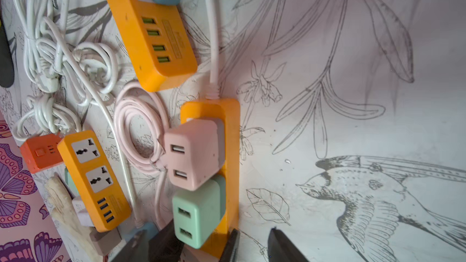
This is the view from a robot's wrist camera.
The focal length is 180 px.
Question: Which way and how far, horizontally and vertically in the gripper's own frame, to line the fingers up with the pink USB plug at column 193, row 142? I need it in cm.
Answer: 1.0 cm left and 3.5 cm up

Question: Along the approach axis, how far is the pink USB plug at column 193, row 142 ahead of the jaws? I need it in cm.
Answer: 3.7 cm

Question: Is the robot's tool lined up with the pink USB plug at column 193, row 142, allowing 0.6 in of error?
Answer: nope

